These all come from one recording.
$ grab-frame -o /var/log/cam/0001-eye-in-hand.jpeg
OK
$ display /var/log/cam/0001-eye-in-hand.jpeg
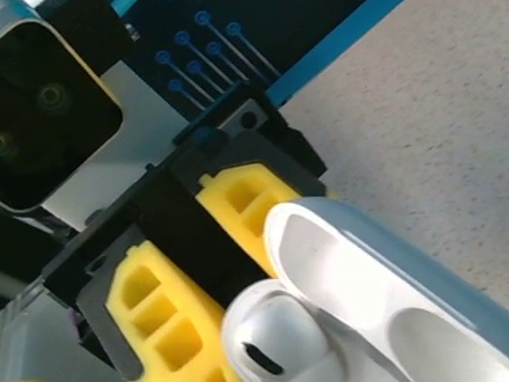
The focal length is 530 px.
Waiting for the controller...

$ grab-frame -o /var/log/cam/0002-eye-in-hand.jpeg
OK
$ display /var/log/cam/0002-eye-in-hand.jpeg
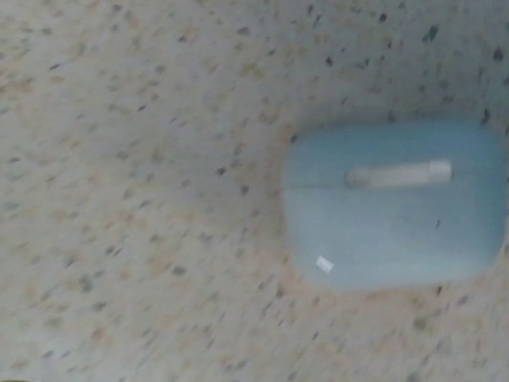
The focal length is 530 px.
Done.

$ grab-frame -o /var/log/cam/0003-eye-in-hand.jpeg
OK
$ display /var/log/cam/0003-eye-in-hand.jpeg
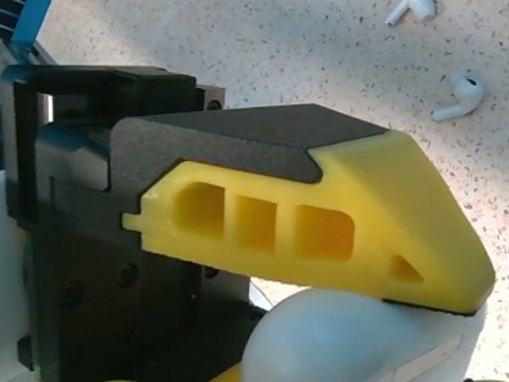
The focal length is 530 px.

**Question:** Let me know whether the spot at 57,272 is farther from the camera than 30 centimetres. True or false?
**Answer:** False

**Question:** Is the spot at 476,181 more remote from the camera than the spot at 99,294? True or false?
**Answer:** True

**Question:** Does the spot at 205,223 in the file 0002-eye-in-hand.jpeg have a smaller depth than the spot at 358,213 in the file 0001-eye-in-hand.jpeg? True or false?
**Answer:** False

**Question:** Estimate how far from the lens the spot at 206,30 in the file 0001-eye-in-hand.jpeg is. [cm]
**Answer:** 69.9

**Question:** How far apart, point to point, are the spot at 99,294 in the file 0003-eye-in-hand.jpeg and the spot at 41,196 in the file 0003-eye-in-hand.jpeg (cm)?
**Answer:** 2.7

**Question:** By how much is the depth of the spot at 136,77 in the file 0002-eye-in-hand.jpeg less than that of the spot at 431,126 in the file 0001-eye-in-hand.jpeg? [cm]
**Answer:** 34.2

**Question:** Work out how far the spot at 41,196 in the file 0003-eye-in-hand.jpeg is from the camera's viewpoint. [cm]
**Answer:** 11.3

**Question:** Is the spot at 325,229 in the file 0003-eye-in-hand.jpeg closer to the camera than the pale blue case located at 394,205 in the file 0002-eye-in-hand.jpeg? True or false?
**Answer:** True

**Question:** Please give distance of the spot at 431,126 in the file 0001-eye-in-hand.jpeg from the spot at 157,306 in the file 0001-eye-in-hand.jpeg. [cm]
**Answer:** 42.3

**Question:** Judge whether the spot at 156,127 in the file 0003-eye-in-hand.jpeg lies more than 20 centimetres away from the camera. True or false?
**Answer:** False

